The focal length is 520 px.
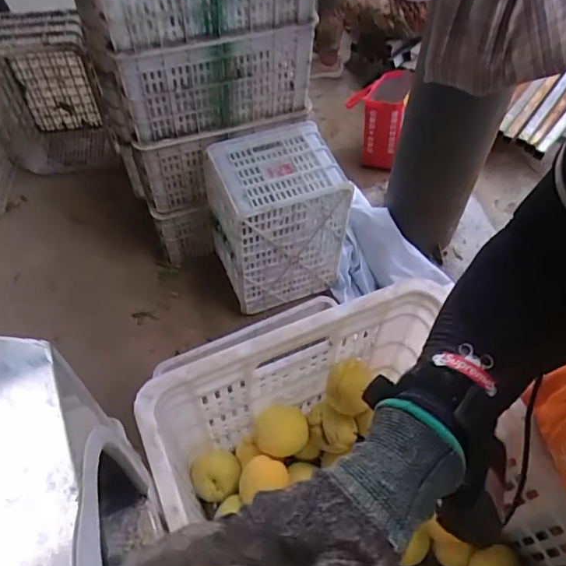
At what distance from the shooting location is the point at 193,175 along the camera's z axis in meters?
1.638

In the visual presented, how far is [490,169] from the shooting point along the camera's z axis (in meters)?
2.208

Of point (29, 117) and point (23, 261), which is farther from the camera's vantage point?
point (29, 117)

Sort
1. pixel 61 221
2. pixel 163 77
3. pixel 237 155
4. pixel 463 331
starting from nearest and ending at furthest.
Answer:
pixel 463 331 < pixel 163 77 < pixel 237 155 < pixel 61 221

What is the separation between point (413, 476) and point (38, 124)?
247.0cm

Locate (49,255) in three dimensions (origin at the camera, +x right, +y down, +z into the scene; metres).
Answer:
(-0.889, -0.104, 1.973)

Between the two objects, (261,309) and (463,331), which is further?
(261,309)

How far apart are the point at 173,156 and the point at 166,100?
0.192 m

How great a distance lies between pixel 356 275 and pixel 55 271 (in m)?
1.122

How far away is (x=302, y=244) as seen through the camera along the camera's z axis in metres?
1.618

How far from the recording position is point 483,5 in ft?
3.296

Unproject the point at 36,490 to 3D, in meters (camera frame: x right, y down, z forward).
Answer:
(-0.100, 0.084, 0.211)

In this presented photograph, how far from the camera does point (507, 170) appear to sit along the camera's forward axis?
223.1cm

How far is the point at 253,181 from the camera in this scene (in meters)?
1.444

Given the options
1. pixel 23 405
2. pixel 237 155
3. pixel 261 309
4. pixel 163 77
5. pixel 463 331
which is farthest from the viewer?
pixel 261 309

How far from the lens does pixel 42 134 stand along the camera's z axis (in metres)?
2.217

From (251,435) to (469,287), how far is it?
380mm

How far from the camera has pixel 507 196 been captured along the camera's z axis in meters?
2.265

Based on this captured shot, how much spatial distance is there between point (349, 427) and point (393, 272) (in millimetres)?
1266

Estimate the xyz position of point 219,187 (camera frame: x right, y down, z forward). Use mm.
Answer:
(-189, -287, 1545)

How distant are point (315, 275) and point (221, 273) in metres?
0.413

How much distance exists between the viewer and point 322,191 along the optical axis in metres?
1.469

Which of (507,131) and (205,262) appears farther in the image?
(507,131)
